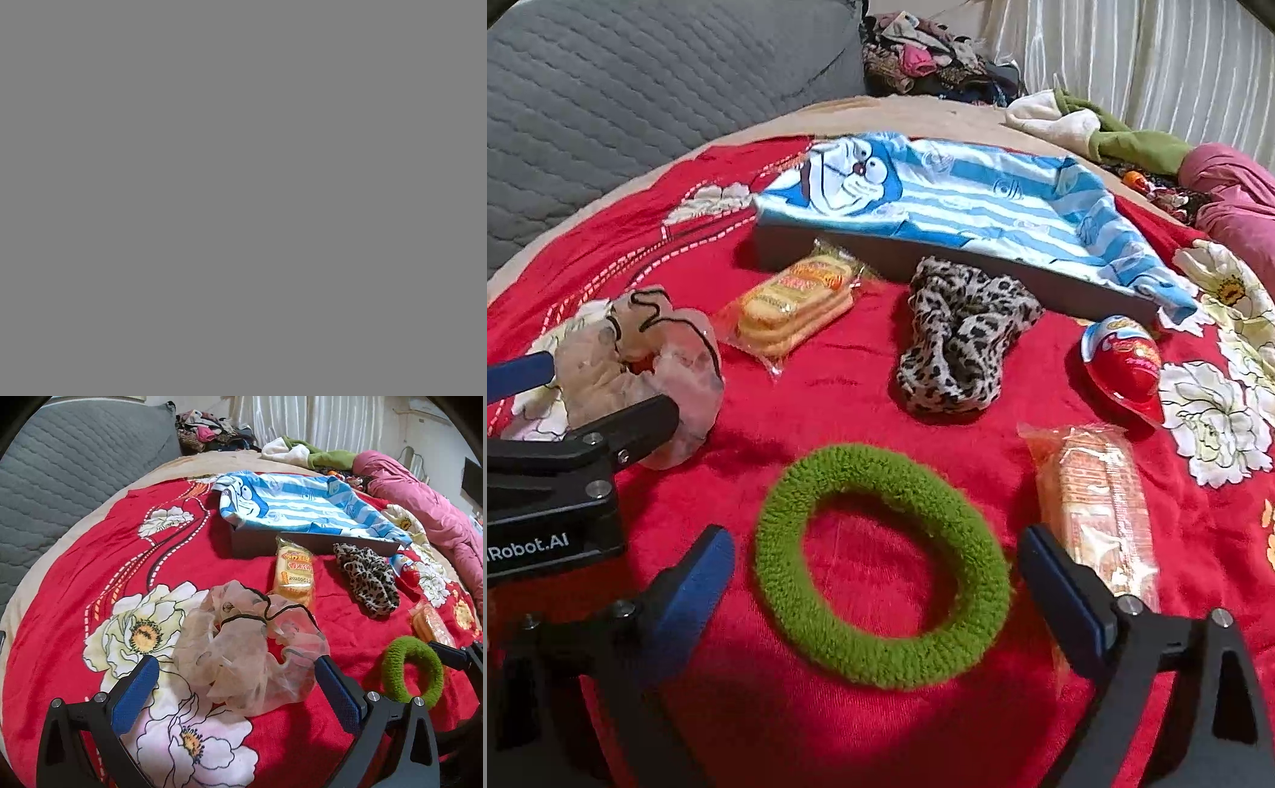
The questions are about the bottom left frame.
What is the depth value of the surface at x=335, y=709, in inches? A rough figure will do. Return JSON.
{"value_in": 3}
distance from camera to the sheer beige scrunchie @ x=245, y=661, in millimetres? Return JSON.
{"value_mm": 95}
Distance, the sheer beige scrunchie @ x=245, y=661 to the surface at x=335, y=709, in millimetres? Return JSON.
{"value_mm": 57}
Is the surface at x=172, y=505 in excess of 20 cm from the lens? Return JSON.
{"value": true}
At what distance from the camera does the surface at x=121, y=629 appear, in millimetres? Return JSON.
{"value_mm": 139}
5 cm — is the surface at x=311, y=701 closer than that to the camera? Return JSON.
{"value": false}
